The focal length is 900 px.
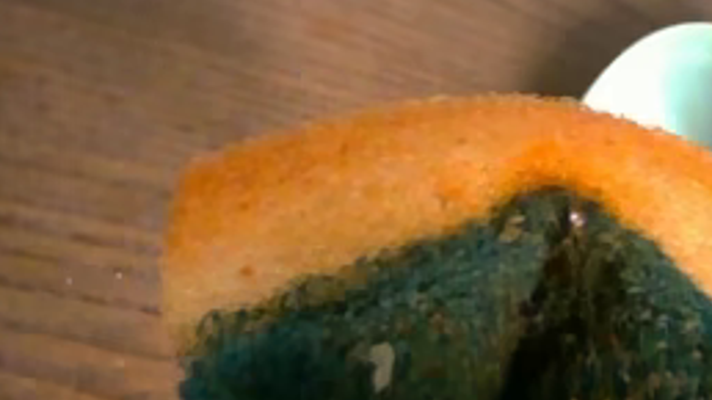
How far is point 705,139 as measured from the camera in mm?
414

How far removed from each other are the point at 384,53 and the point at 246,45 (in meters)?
0.059

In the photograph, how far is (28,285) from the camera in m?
0.308

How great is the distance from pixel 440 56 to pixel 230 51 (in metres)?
0.093

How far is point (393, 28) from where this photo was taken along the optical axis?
386mm

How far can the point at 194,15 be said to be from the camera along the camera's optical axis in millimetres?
351

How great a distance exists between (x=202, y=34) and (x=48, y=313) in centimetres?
11.6

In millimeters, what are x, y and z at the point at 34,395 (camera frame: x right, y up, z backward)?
(-101, -63, -302)

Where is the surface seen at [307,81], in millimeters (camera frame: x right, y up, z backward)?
(-18, 47, -364)

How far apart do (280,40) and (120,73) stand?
0.063 m

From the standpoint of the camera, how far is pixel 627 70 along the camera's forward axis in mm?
379

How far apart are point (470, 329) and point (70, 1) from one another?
0.301 meters

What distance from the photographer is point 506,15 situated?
41.2 cm

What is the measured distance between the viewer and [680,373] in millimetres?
60

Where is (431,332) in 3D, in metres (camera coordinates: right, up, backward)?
(0.005, -0.009, -0.063)

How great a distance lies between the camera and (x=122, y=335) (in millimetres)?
317

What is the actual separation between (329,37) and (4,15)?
11.9cm

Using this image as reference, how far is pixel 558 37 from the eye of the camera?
0.424 meters
